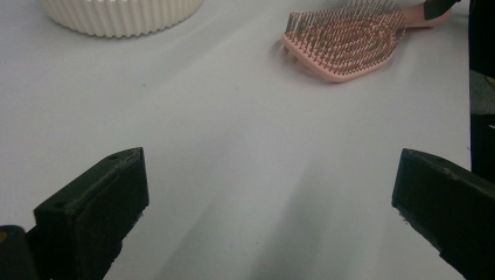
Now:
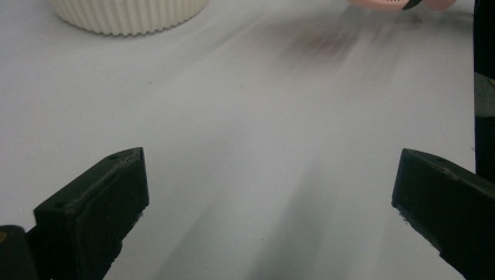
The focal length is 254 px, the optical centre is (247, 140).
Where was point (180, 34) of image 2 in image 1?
[174, 36]
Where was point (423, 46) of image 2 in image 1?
[418, 46]
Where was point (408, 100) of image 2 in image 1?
[404, 100]
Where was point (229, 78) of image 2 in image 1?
[224, 80]
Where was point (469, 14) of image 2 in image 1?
[463, 15]
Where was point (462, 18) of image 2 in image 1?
[460, 20]
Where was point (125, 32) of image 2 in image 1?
[118, 34]
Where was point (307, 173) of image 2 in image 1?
[303, 174]
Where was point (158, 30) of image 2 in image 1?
[152, 32]
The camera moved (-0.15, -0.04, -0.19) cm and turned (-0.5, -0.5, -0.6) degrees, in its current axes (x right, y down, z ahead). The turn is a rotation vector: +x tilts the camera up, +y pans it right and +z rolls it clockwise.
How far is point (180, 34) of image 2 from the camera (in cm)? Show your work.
Same point in image 1: (174, 36)
Lens distortion: small
Without the rotation = (174, 36) rotated by (0.5, 0.5, 0.6) degrees = (177, 33)
Parallax in x = 177 - 180 = -3 px, too small to triangulate
Depth: about 22.4 cm
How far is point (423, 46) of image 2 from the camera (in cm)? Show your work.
Same point in image 1: (418, 46)
Lens distortion: small
Without the rotation = (418, 46) rotated by (0.5, 0.5, 0.6) degrees = (423, 45)
Parallax in y = 45 - 46 = -1 px, too small to triangulate
Depth: about 27.6 cm
